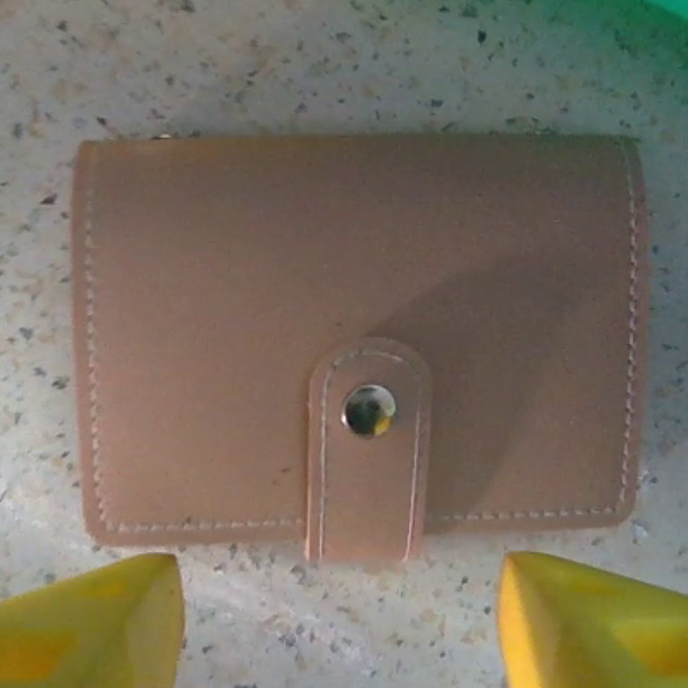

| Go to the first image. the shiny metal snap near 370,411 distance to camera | 12.1 cm |
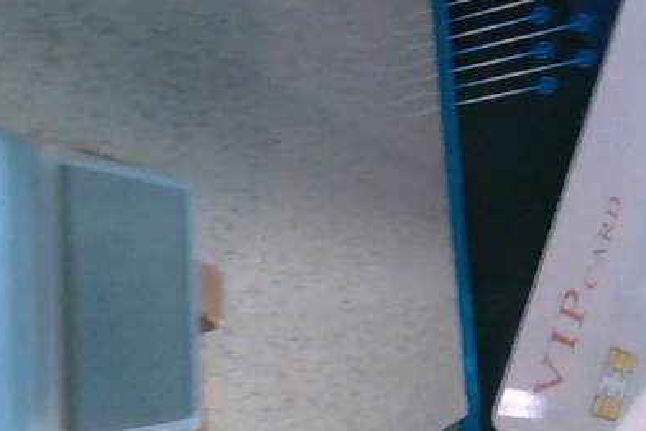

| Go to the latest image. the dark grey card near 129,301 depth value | 21.6 cm |
